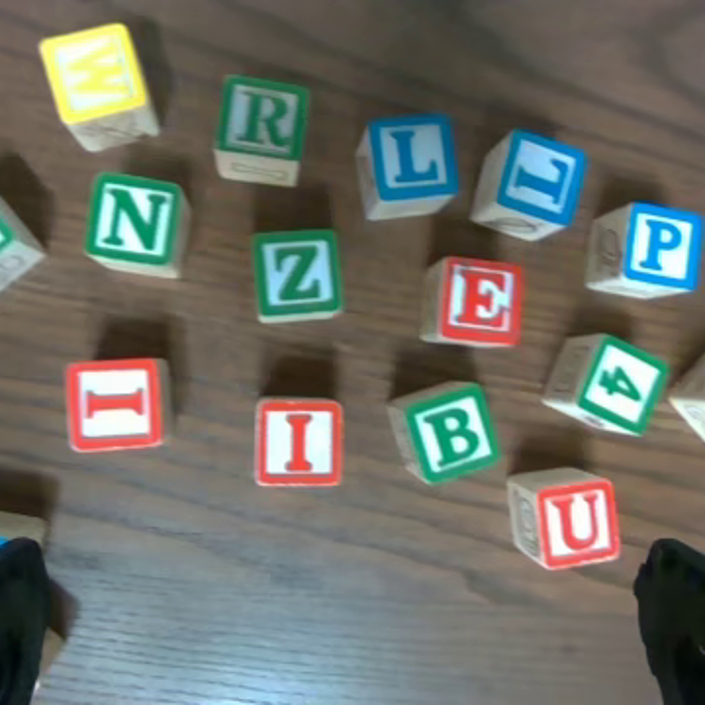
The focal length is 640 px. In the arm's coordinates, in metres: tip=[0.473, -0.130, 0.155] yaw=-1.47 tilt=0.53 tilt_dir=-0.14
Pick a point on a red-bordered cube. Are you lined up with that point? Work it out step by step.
Red-bordered cube: at (296, 422)
Going straight down, the gripper lands at: (283, 468)
Error right in the image ≈ 0.004 m
Error up in the image ≈ 0.017 m
Image right, in the arm's axes = (cos(yaw), sin(yaw)) = (cos(-1.47), sin(-1.47)) = (0.101, -0.995)
Image up, in the arm's axes = (-sin(yaw), cos(yaw)) = (0.995, 0.101)
Move = error right × image right + error up × image up = 0.004 × (0.101, -0.995) + 0.017 × (0.995, 0.101) = (0.017, -0.002) m
Goal = tip + move = (0.473, -0.130) + (0.017, -0.002) = (0.490, -0.132) m
Length of the move = √(0.017² + (-0.002)²) = 0.017 m
Lined up (within 0.02 m)? 0.017 < 0.02, so yes
